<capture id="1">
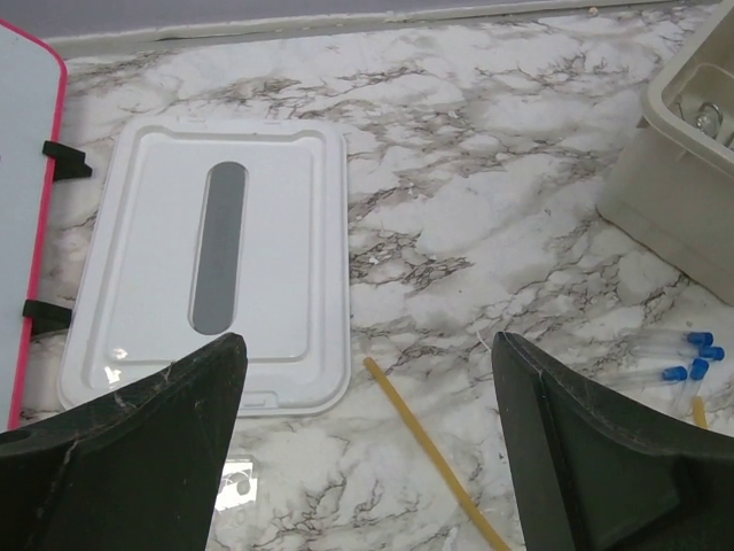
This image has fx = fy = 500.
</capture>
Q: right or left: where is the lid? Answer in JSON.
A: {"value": "left"}
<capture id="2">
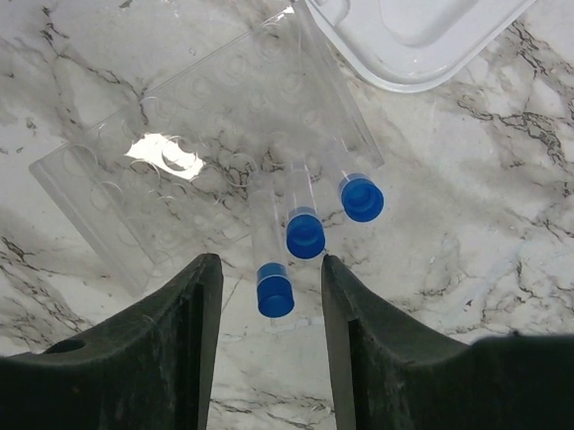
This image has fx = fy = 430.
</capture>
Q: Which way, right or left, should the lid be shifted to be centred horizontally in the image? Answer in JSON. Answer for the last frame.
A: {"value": "left"}
